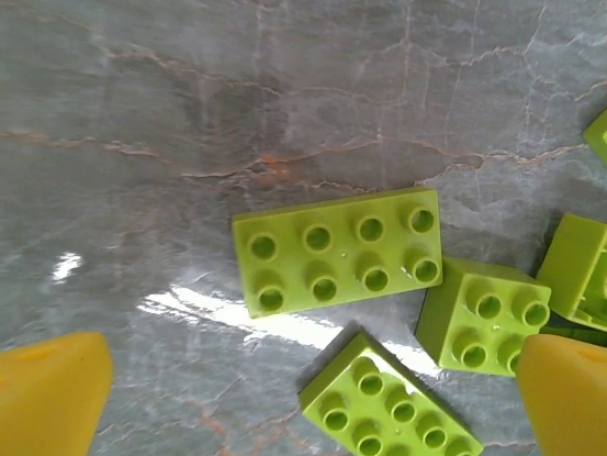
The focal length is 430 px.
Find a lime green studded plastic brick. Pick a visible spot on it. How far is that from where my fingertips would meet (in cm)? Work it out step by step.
Where the fingertips would meet: at (312, 354), depth ≈ 9.4 cm
Lime green studded plastic brick: at (321, 254), depth ≈ 13.1 cm
Forward = object depth - fingertip depth = 13.1 - 9.4 = 3.7 cm
Right of the fingertips ≈ 0.3 cm
Down from the fingertips ≈ -1.7 cm
Distance = √(forward² + right² + down²) = √(3.7² + 0.3² + (-1.7)²) = 4.1 cm
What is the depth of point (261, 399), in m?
0.147
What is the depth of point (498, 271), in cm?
14.2
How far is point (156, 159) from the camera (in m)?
0.129
